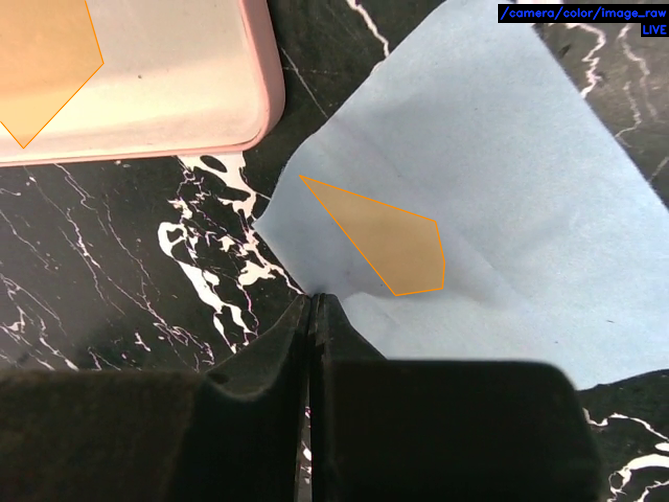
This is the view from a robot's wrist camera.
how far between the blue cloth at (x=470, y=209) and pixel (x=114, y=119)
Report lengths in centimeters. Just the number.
12.3
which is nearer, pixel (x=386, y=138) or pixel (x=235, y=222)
pixel (x=386, y=138)
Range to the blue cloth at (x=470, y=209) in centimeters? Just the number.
12.3
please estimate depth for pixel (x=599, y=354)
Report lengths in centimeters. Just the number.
14.2
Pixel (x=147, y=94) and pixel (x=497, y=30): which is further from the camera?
pixel (x=147, y=94)
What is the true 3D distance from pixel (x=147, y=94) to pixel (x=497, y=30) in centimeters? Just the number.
10.4
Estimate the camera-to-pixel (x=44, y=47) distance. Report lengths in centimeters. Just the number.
13.2
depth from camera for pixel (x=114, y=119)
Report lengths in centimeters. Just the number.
14.1
